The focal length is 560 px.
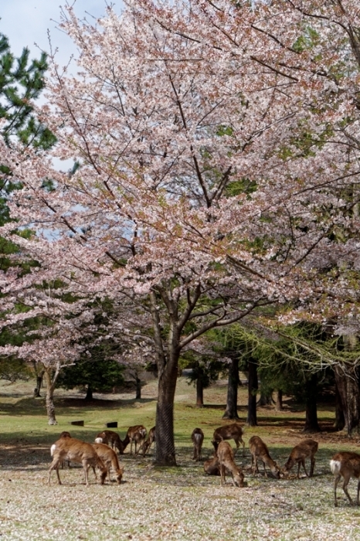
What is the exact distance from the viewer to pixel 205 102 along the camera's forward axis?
485 inches

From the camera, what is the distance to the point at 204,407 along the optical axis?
3822 centimetres

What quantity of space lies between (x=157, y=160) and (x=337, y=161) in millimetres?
4117

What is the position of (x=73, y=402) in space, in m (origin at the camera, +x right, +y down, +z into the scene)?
(-8.39, 10.41, 44.03)

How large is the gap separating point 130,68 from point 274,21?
16.3ft

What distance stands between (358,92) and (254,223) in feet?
14.7

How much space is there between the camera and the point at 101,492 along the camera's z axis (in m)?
9.91

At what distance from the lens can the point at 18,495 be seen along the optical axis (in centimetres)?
975

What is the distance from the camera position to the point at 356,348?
1895 cm

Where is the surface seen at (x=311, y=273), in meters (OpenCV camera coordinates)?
(2.18, 0.04, 9.22)

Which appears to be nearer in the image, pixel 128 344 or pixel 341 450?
pixel 128 344

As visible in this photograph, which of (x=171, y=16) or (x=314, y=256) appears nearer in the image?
(x=171, y=16)

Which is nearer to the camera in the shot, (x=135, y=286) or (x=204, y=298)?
(x=135, y=286)

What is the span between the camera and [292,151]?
1095 cm

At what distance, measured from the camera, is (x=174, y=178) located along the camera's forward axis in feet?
44.6

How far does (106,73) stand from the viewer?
13078 millimetres

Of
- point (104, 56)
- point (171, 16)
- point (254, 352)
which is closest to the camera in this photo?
point (171, 16)

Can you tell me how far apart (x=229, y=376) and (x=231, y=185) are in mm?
17657

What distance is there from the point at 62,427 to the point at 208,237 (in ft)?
71.2

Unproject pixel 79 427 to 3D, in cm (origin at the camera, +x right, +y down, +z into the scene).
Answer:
(-472, 742, 2631)

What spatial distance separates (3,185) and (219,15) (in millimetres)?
9357

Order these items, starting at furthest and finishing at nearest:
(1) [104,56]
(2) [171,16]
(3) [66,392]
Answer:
(3) [66,392]
(1) [104,56]
(2) [171,16]

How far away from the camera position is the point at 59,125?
1277 centimetres
